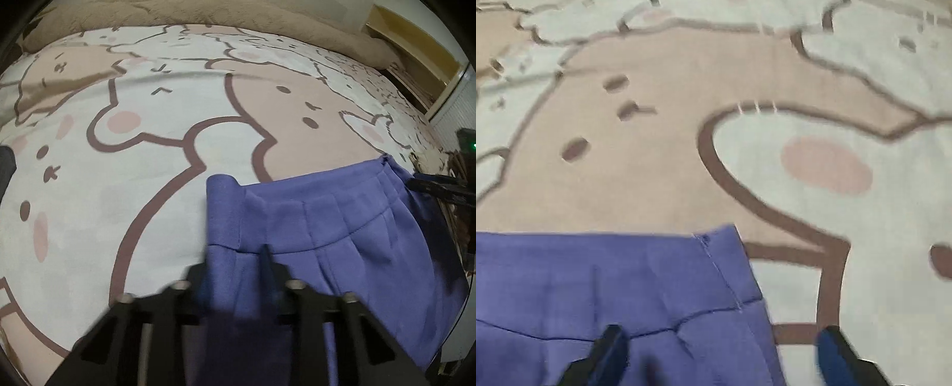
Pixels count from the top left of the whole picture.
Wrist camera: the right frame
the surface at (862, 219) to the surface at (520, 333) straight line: 8 inches
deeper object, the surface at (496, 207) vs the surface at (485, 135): the surface at (485, 135)
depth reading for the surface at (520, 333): 6 inches
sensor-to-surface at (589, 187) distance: 9 inches
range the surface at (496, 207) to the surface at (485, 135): 6 inches
